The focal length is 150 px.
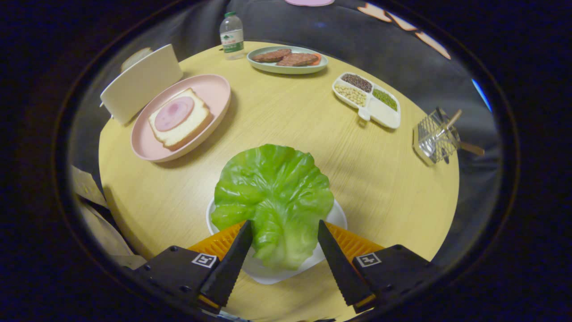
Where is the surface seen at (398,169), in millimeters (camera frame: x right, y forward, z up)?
(183, 196, -5)

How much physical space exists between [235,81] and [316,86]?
167mm

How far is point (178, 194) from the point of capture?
0.496ft

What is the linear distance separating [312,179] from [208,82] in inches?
10.62

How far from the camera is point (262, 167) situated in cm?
14.6

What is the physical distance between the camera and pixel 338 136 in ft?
0.68

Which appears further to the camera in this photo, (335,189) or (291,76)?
(291,76)

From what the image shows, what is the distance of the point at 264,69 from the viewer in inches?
9.27

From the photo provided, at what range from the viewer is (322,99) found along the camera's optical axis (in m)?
0.23

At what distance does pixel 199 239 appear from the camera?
0.13m

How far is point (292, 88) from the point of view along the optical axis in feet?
0.79

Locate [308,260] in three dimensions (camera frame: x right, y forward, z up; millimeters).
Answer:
(21, 125, -116)

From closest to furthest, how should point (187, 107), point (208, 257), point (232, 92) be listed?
point (208, 257)
point (187, 107)
point (232, 92)

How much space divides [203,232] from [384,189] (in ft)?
0.84

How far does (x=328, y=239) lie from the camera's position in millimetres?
107

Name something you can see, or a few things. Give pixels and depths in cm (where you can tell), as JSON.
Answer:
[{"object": "bread", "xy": [181, 120], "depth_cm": 16.2}, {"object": "wire rack", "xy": [438, 136]}, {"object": "small white tray", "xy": [268, 273]}, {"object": "round table", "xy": [277, 134], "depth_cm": 19.9}, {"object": "white toaster", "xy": [140, 82]}, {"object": "bean dish", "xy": [367, 99], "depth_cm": 22.4}]

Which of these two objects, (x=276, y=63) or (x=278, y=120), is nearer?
(x=278, y=120)

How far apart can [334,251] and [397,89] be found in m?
0.59
